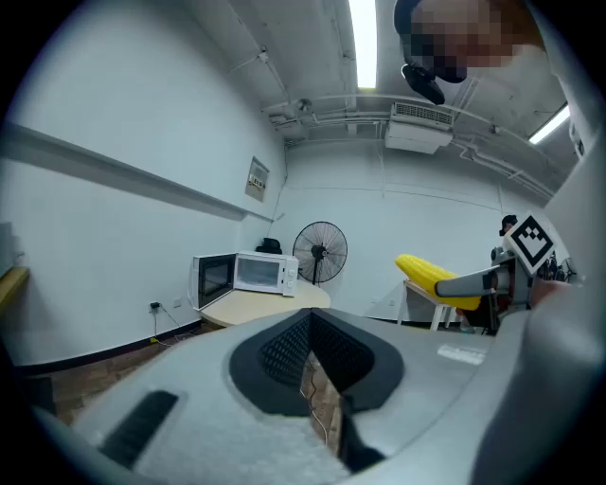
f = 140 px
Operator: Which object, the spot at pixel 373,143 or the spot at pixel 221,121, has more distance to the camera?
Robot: the spot at pixel 373,143
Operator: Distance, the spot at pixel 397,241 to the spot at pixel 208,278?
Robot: 7.5 feet
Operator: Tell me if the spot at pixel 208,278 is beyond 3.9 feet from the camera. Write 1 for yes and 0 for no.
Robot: 0
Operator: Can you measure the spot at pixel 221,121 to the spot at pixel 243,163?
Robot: 1.8 feet
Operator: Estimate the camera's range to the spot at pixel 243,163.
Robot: 5.2 feet
